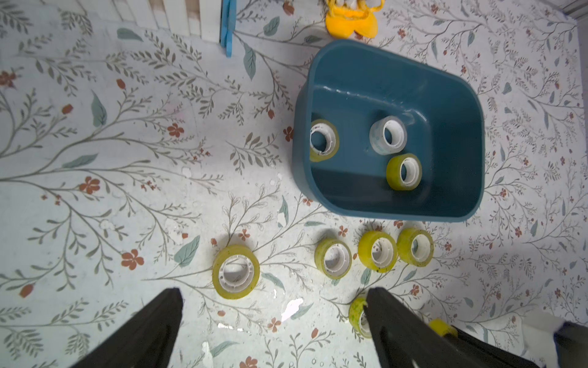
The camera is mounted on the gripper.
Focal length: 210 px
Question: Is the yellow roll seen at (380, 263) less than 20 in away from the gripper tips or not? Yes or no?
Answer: yes

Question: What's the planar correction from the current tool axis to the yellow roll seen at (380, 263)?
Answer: right 5.3 in, down 5.0 in

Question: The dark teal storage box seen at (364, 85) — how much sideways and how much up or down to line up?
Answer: right 4.4 in, up 2.9 in

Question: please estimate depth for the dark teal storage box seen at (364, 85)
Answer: 10.6 in

